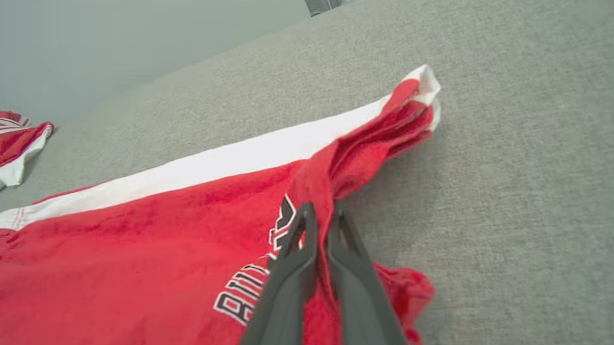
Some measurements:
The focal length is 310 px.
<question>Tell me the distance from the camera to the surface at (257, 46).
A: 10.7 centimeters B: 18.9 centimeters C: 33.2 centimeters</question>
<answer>C</answer>
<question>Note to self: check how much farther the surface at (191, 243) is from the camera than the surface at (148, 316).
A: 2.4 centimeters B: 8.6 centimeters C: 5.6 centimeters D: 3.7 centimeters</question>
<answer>A</answer>
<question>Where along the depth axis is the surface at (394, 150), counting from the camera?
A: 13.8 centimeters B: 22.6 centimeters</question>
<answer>A</answer>
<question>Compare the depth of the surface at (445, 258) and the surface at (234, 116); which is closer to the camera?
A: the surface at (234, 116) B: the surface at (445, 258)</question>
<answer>B</answer>
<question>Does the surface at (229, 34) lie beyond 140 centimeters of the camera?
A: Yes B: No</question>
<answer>B</answer>
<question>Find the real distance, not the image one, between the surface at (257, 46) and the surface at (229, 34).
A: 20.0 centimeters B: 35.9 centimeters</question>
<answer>B</answer>
